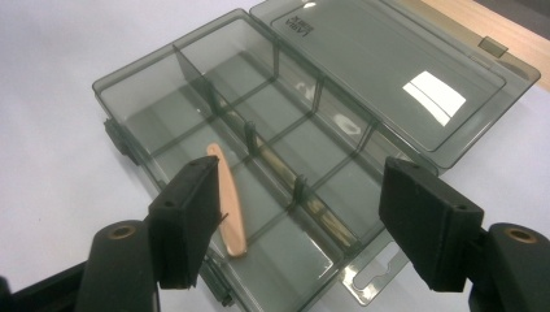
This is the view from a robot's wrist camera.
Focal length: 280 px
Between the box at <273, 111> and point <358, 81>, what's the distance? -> about 8.2 centimetres
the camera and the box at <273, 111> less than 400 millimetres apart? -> yes
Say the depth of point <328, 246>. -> about 17.6 centimetres
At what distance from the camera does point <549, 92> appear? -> about 23.6 centimetres
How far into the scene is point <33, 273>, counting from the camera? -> about 17.6 centimetres
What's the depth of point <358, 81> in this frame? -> about 24.5 centimetres
